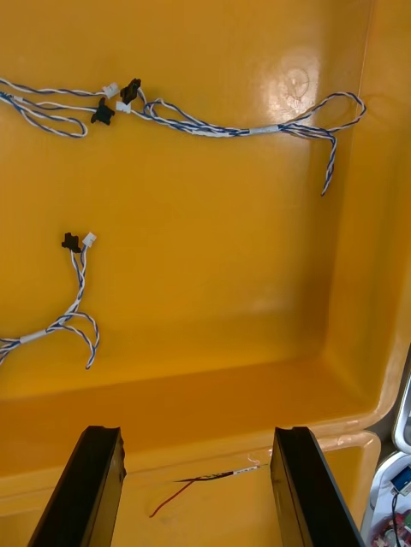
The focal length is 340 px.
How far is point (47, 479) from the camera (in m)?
0.204
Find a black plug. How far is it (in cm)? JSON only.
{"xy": [130, 91], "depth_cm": 18.1}
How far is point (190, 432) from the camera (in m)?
0.226
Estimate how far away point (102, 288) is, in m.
0.236
